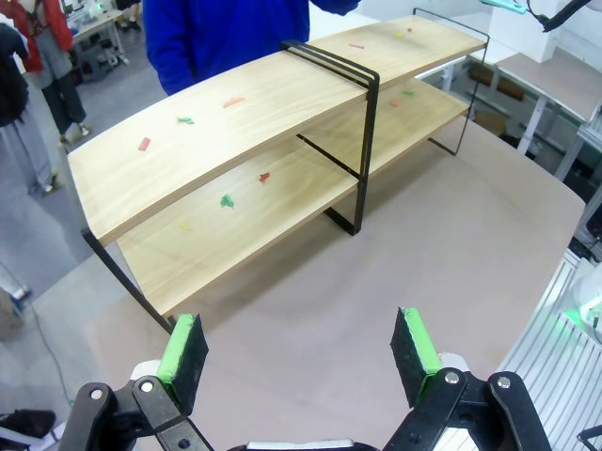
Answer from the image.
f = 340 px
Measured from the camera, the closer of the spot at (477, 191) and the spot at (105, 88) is the spot at (477, 191).
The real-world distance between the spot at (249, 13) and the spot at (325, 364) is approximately 763 millimetres.
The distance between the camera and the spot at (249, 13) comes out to 679 millimetres.
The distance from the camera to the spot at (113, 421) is 80 millimetres.
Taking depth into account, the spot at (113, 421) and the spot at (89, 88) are 3921 millimetres apart.
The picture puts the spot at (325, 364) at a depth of 552 millimetres.
